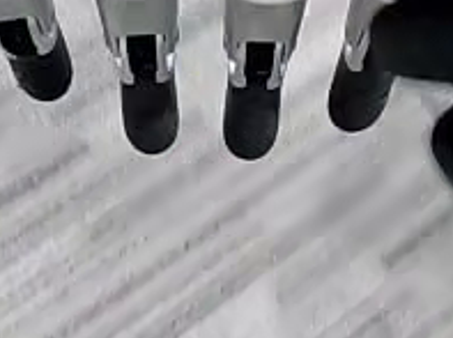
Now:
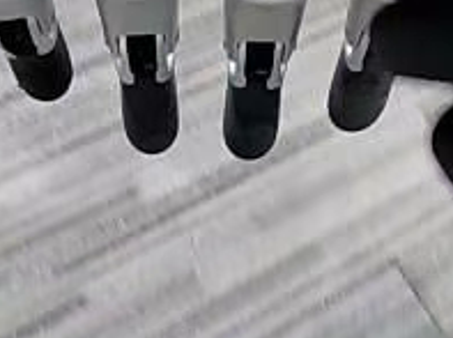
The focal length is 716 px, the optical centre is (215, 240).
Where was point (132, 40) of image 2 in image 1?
on the gripper
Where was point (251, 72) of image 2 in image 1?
on the gripper
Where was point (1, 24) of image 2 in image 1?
on the gripper
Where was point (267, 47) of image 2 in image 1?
on the gripper
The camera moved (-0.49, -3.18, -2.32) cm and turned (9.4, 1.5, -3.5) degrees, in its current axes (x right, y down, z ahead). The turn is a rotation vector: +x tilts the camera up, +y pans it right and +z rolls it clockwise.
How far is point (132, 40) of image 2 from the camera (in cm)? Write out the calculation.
Match in image 1: it moves with the camera, so can't triangulate
Depth ≈ 15.3 cm
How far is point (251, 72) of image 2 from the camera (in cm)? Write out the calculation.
Match in image 1: it moves with the camera, so can't triangulate
Depth ≈ 16.0 cm
